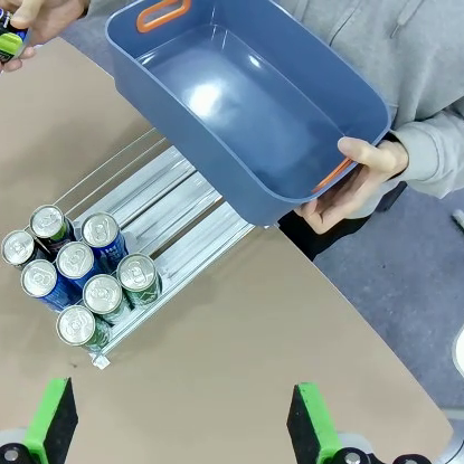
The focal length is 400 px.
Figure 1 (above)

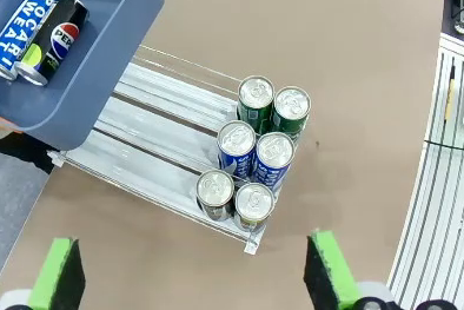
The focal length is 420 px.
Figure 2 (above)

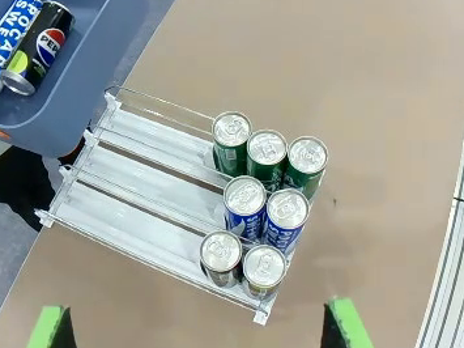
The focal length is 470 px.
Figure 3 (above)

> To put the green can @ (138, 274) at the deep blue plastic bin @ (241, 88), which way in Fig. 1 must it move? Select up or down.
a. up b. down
a
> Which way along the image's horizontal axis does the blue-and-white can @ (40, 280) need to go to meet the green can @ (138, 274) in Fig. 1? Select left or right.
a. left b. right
b
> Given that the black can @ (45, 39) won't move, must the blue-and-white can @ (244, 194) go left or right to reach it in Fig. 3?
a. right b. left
b
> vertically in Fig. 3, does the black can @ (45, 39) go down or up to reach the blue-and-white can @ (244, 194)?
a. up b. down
b
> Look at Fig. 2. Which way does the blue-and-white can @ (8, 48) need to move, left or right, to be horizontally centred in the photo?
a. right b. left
a
